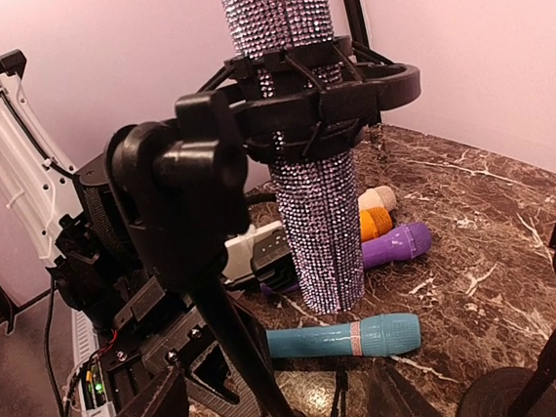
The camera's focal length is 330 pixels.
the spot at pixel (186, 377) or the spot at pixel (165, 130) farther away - The spot at pixel (186, 377)
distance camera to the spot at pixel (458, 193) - 509 millimeters
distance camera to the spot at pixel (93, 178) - 225 millimeters
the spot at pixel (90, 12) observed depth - 462 millimeters
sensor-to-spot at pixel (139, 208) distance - 71 millimeters
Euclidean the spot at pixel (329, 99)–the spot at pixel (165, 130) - 46 millimeters
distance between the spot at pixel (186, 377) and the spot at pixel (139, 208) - 143 millimeters
